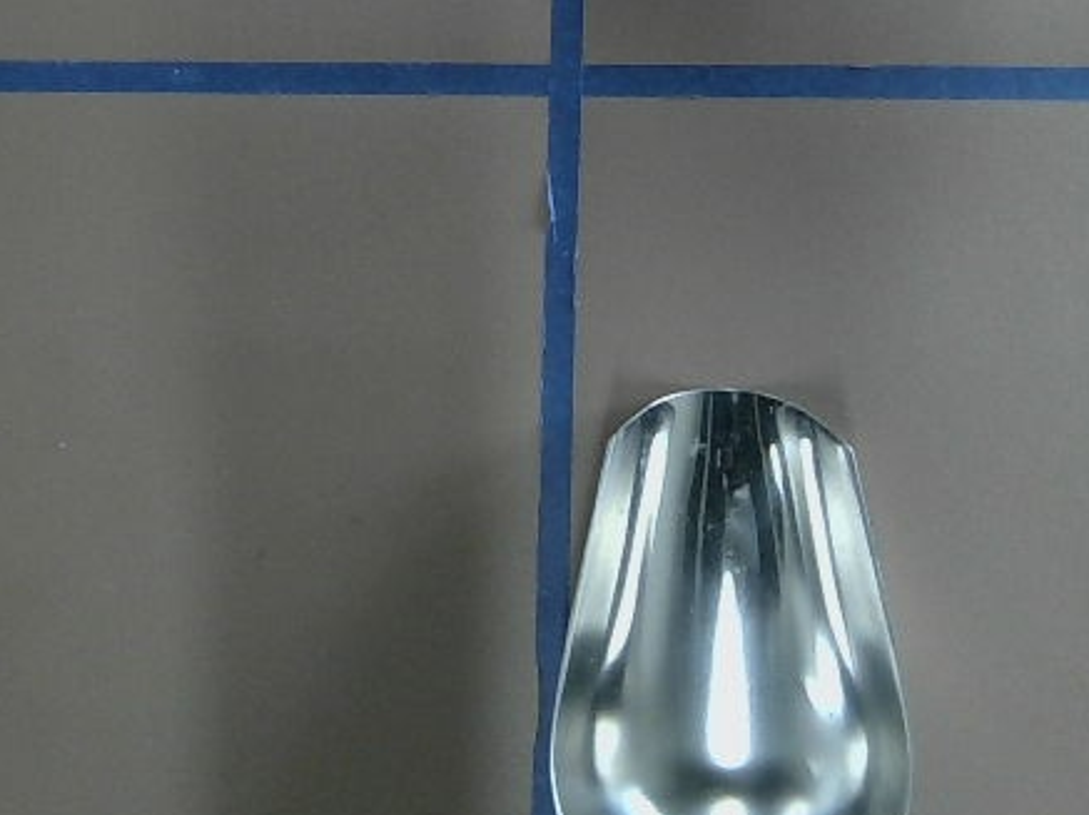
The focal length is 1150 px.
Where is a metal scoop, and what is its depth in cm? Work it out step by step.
Location: (723, 651)
Endpoints: (569, 630), (888, 630)
Apparent size = 888 - 569 = 319 px
Real size ≈ 9.2 cm
Distance = focal length * real size / apparent size = 1150 * 9.2 / 319 = 33.2 cm
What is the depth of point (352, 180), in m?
0.36
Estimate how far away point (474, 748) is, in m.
0.36
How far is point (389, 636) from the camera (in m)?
0.36
